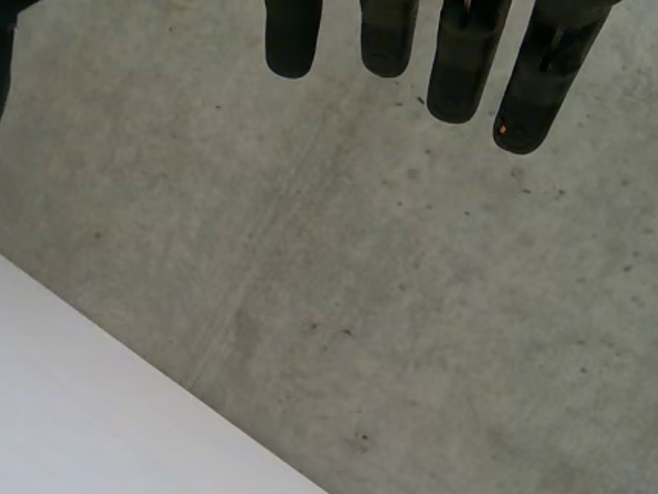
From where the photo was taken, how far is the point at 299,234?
27.35 inches

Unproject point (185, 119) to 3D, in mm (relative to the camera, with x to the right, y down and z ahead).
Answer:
(-178, -157, 739)

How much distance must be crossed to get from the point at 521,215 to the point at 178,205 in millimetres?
394

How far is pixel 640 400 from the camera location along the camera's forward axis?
601mm

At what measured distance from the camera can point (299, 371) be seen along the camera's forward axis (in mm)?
685

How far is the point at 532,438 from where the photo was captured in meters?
0.62

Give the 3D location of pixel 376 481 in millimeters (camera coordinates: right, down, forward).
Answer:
(53, 259, 657)

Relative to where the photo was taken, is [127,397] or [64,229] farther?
[64,229]

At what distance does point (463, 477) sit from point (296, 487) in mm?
178

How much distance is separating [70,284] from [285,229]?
308 millimetres

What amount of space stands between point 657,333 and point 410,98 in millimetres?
341

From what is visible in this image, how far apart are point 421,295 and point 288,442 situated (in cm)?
22.8

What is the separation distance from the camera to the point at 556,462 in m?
0.61

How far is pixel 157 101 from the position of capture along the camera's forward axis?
2.459 feet

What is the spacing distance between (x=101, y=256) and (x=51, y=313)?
0.322 feet

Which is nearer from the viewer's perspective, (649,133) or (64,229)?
(649,133)

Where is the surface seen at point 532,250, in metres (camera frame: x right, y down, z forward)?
(0.205, 0.005, 0.634)

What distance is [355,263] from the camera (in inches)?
26.66

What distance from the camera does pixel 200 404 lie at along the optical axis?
697mm

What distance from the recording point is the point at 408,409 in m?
0.65
